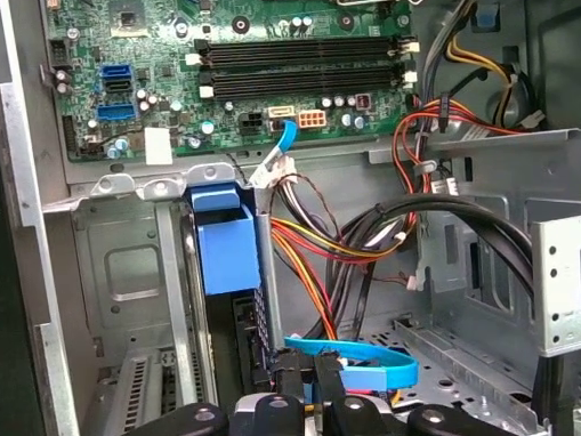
| depth of pixel [349, 225] | 29.9 cm |
| camera depth of pixel [120, 101] | 28.4 cm |
| estimated depth of pixel [412, 342] | 32.4 cm |
| depth of pixel [497, 341] | 28.9 cm |
